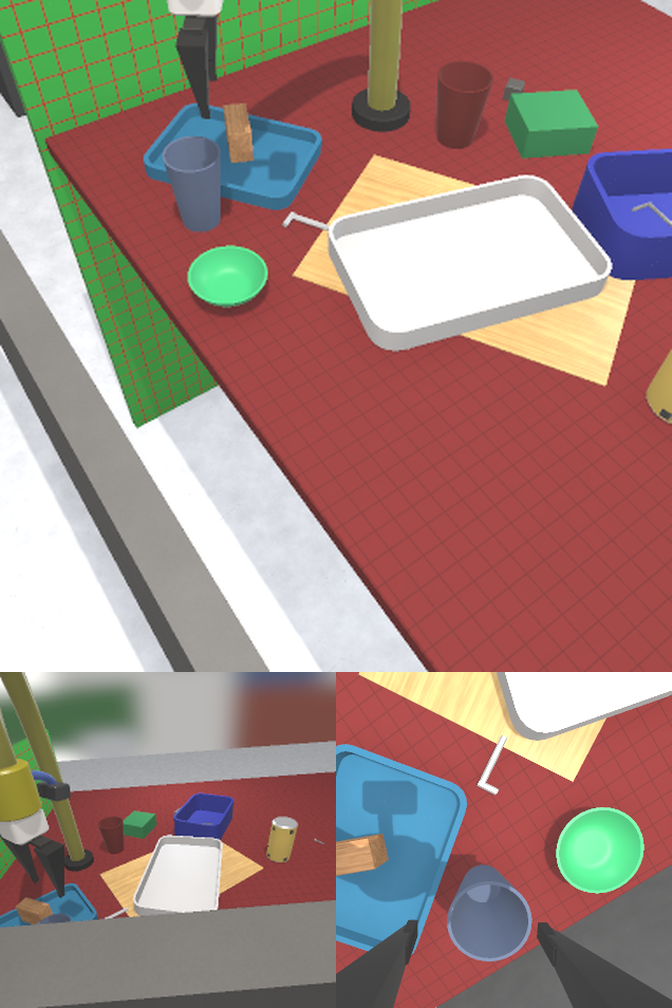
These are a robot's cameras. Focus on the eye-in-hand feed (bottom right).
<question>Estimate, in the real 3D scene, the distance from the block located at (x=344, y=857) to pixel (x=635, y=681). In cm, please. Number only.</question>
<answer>36.2</answer>
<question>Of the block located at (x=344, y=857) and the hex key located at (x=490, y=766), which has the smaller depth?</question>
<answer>block</answer>
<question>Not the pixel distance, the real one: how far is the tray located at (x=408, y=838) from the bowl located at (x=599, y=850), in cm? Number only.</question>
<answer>22.9</answer>
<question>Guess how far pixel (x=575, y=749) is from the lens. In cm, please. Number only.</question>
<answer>32.4</answer>
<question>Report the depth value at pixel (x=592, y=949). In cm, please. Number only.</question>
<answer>54.6</answer>
